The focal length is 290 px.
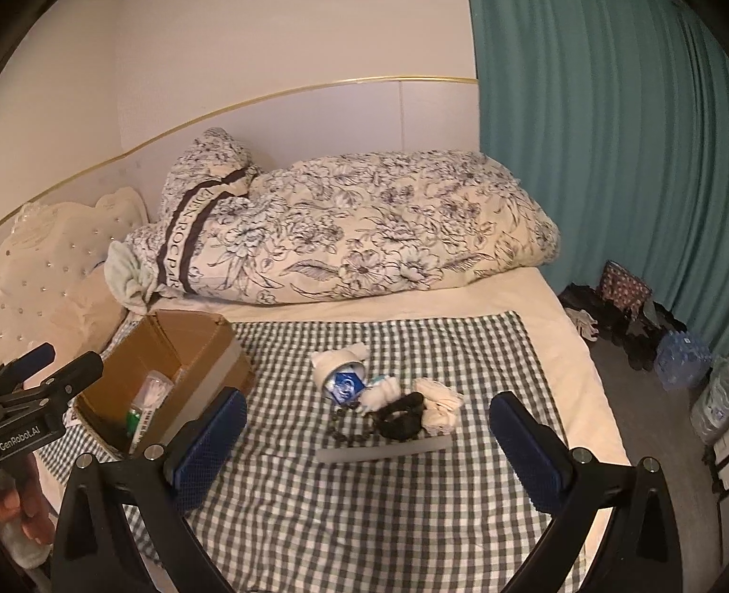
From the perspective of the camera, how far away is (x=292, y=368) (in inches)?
20.65

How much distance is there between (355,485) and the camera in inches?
12.81

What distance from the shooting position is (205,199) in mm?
711

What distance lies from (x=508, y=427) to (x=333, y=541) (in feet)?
1.031

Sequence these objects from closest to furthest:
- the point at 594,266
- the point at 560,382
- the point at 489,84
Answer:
the point at 560,382, the point at 489,84, the point at 594,266

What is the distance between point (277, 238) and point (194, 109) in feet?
3.856

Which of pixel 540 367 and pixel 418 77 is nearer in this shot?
pixel 540 367

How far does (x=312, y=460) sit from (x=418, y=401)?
0.173 m

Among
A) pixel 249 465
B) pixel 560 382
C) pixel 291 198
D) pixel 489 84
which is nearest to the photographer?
pixel 249 465

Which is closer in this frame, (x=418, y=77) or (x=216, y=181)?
(x=216, y=181)

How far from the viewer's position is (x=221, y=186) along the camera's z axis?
2.593 ft

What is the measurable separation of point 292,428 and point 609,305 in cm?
175.8

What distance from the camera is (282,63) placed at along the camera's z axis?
968 mm

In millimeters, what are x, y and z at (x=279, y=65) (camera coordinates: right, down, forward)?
(-385, -1044, 974)

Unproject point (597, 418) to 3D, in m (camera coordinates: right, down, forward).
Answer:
(0.369, 0.189, 0.323)

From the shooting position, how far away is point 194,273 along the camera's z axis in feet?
2.134

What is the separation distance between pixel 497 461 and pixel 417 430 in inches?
4.93

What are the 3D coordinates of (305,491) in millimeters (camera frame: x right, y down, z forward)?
(-80, 260, 323)

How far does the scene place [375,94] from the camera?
3.353 ft

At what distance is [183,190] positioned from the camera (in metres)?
0.734

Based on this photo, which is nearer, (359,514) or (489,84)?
(359,514)

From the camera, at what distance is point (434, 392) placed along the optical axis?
1.288ft

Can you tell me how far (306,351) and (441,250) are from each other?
37.1 centimetres
